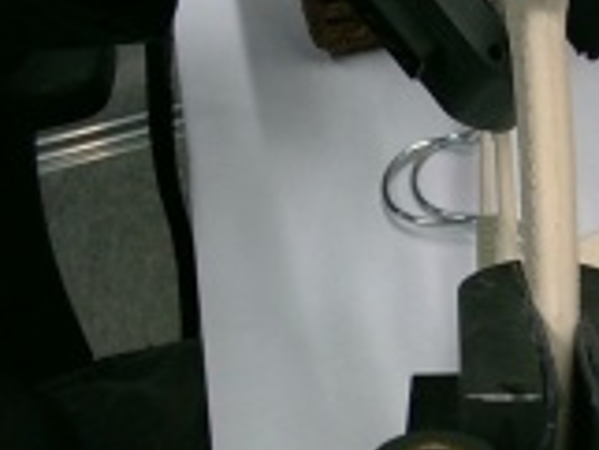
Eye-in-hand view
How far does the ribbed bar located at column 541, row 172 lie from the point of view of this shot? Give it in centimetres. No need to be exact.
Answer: 9
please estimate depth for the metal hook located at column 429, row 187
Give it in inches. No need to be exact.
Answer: 12
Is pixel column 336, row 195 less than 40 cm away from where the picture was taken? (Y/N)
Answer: Y
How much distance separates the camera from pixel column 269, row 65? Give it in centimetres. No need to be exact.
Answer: 38
